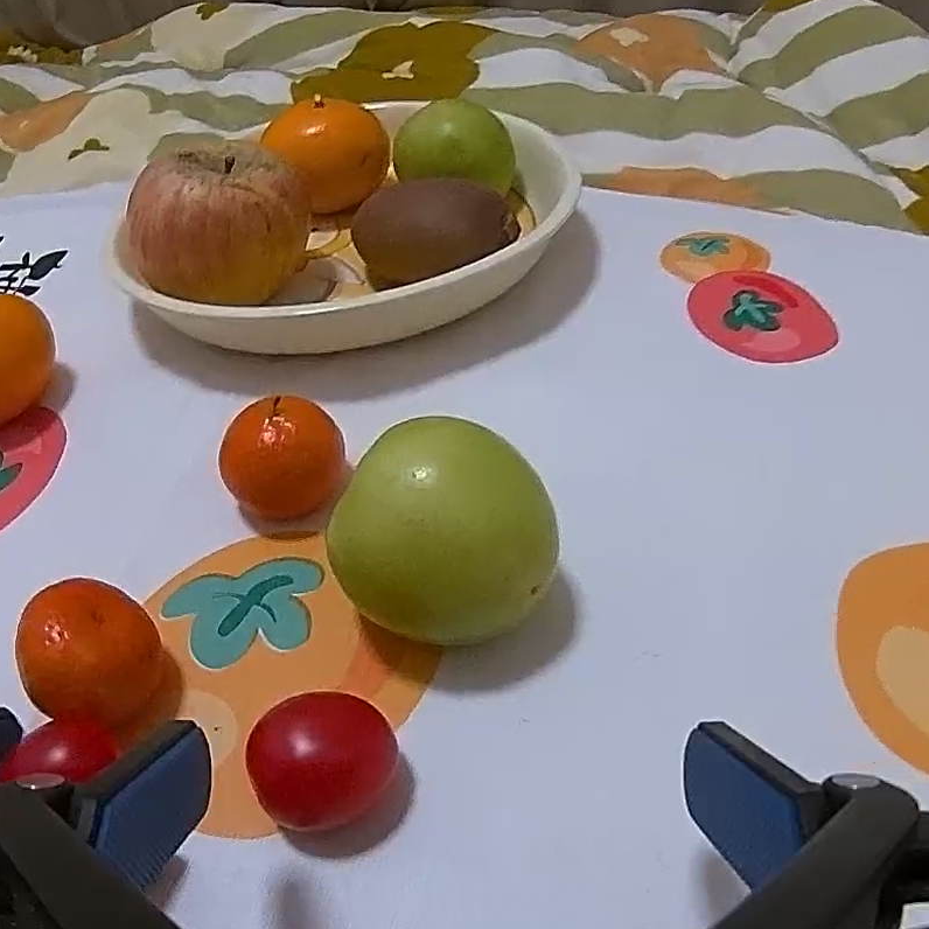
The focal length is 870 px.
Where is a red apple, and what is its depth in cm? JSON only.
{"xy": [216, 217], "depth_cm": 28.3}
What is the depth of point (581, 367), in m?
0.298
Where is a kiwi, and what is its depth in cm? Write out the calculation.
Location: (417, 228)
Opposite edges: (356, 248), (504, 199)
Size in pixels = sqrt((504 - 356)**2 + (248 - 199)**2) = 156 px
True size ~ 5.9 cm
Depth = focal length * true size / size in pixels = 870 * 5.9 / 156 = 32.9 cm
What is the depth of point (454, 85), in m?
0.878
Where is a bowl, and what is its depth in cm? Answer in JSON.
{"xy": [378, 318], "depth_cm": 28.2}
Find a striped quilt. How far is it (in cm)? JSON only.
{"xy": [832, 107], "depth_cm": 86.5}
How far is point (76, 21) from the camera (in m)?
1.405
